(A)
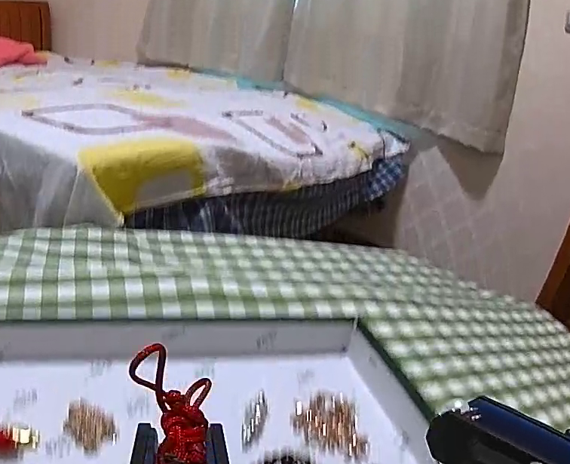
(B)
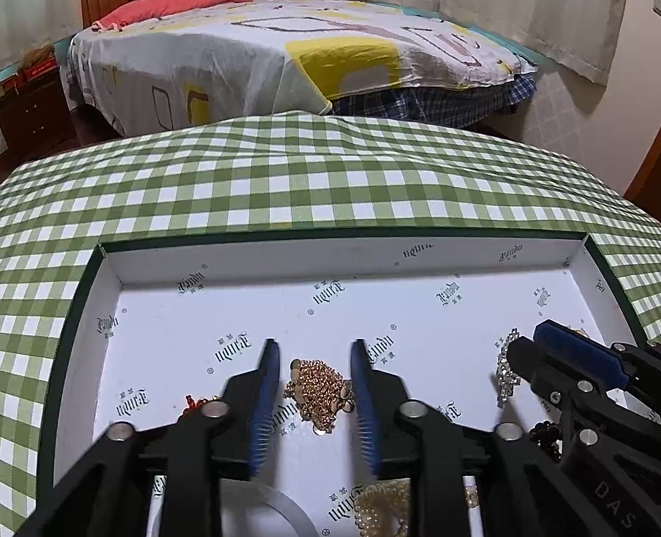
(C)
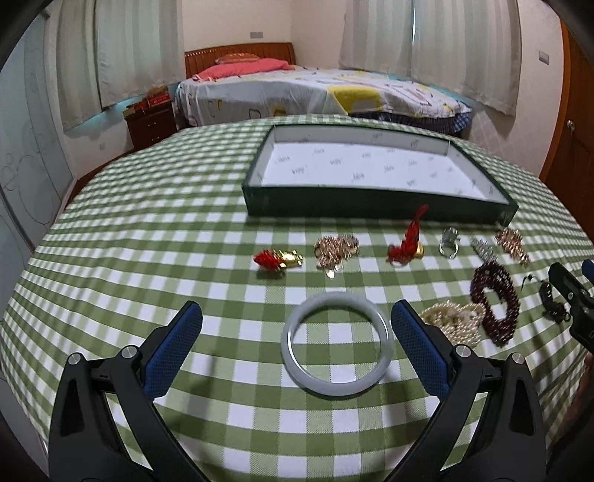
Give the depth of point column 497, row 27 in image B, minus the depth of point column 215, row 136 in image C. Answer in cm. 57.9 centimeters.
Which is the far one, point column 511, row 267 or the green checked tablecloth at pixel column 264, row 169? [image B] The green checked tablecloth at pixel column 264, row 169.
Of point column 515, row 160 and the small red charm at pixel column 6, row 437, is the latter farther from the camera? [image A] No.
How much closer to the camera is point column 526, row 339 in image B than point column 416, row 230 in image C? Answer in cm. 5.7 centimeters.
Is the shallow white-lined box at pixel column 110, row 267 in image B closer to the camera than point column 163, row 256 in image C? Yes.
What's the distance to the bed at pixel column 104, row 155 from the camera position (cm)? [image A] 54.2 centimeters.
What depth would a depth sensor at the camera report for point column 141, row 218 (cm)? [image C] 22.6 centimeters.
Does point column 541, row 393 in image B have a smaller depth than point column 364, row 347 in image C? Yes.
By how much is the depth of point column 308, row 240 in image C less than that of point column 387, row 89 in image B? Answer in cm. 25.0 centimeters.
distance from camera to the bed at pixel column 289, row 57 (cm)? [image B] 31.2 centimeters.
